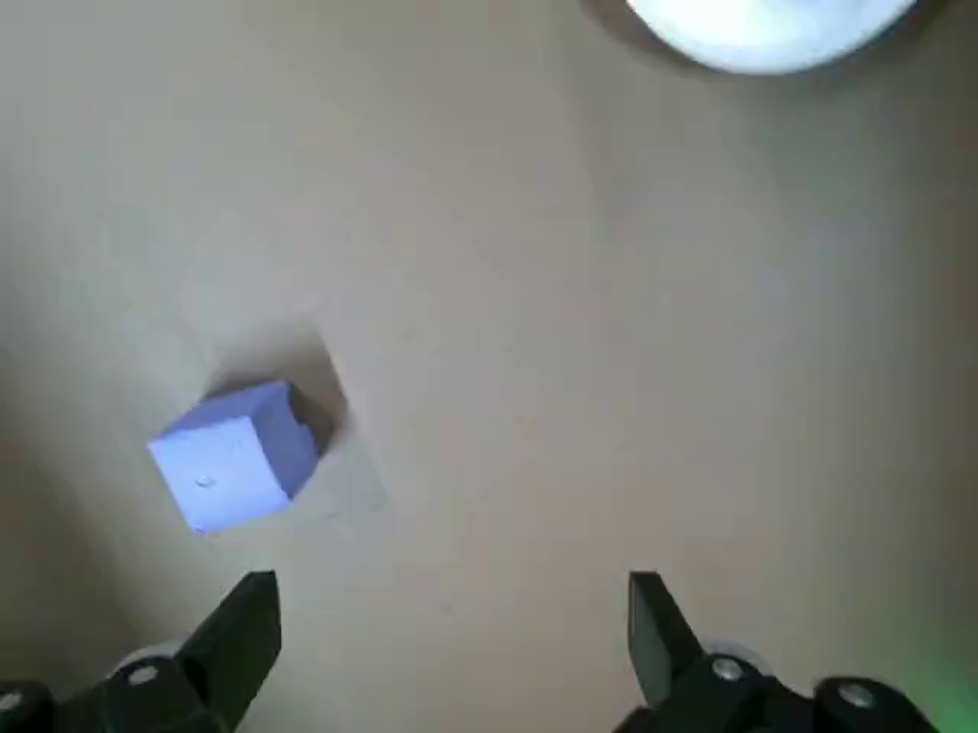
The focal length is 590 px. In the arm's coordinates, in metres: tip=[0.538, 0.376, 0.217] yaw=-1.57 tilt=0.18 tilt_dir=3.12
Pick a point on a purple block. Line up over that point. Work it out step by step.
Purple block: at (236, 458)
Spot straight below the gripper: (478, 357)
Error right in the picture ≈ -0.125 m
Error up in the picture ≈ -0.035 m
Picture right, in the arm's axes = (cos(yaw), sin(yaw)) = (cos(-1.57), sin(-1.57)) = (0.001, -1.000)
Picture up, in the arm's axes = (-sin(yaw), cos(yaw)) = (1.000, 0.001)
Move = error right * picture right + error up * picture up = -0.125 * (0.001, -1.000) + (-0.035) * (1.000, 0.001) = (-0.035, 0.125) m
Target = tip + move = (0.538, 0.376) + (-0.035, 0.125) = (0.503, 0.501) m
Length of the move = sqrt((-0.035)^2 + 0.125^2) = 0.130 m
Lined up before moving (within 0.02 m)? 0.130 >= 0.02, so no
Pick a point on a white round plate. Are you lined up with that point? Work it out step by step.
White round plate: at (744, 37)
Spot straight below the gripper: (478, 357)
Error right in the picture ≈ 0.137 m
Error up in the picture ≈ 0.169 m
Picture right, in the arm's axes = (cos(yaw), sin(yaw)) = (cos(-1.57), sin(-1.57)) = (0.001, -1.000)
Picture up, in the arm's axes = (-sin(yaw), cos(yaw)) = (1.000, 0.001)
Move = error right * picture right + error up * picture up = 0.137 * (0.001, -1.000) + 0.169 * (1.000, 0.001) = (0.169, -0.137) m
Target = tip + move = (0.538, 0.376) + (0.169, -0.137) = (0.707, 0.239) m
Length of the move = sqrt(0.169^2 + (-0.137)^2) = 0.218 m
Lined up (within 0.02 m)? 0.218 >= 0.02, so no
